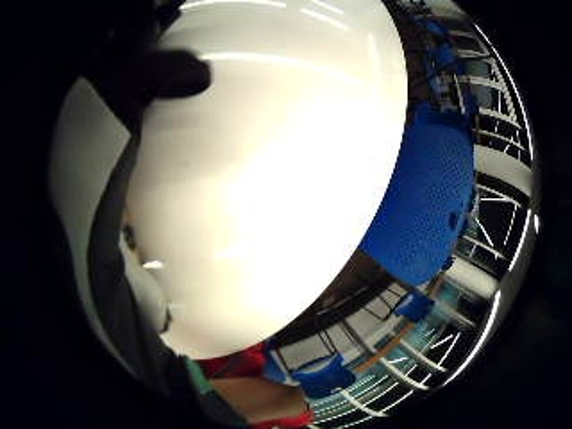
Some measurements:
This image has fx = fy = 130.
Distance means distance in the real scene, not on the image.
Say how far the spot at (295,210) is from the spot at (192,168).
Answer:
42 millimetres or so.
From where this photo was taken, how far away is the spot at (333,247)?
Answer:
I'd estimate 79 millimetres.
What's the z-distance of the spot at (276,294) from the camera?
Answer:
The camera is 73 millimetres from the spot at (276,294).
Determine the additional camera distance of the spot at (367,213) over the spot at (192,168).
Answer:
By about 46 millimetres.
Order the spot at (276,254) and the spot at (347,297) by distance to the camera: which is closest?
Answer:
It's the spot at (276,254).
